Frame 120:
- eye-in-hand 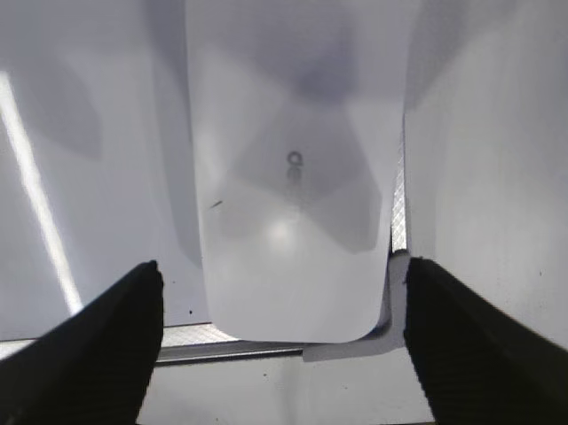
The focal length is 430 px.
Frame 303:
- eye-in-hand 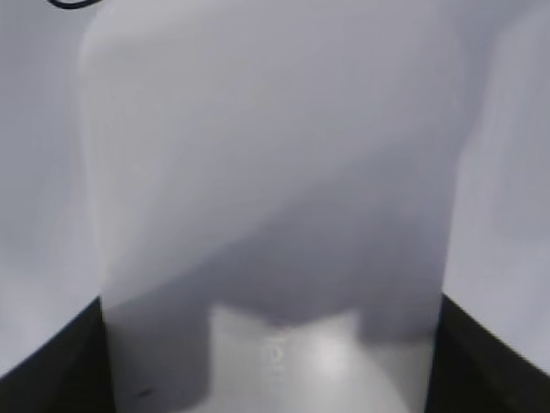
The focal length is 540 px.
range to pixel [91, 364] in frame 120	8.0 cm
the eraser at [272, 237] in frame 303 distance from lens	9.0 cm
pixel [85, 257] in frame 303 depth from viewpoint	23.7 cm
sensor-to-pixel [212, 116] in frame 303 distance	8.4 cm
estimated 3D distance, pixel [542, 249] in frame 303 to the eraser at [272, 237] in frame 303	16.8 cm
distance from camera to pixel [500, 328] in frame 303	23.1 cm
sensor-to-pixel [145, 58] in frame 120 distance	15.2 cm
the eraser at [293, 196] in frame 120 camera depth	13.4 cm
